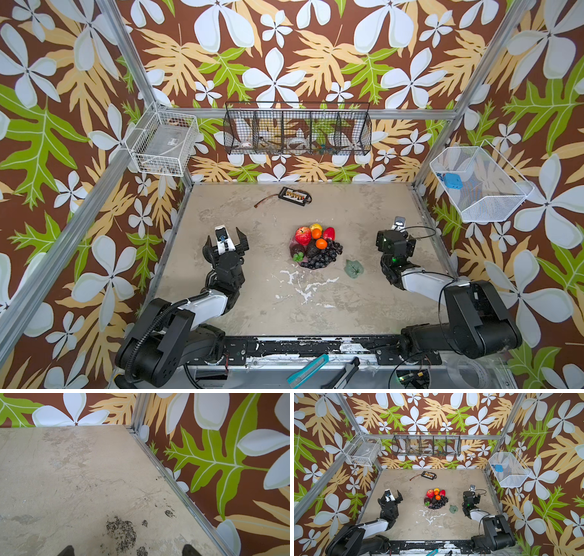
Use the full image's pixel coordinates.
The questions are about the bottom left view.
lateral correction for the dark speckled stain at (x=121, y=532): left
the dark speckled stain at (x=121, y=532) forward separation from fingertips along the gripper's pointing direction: 94 millimeters
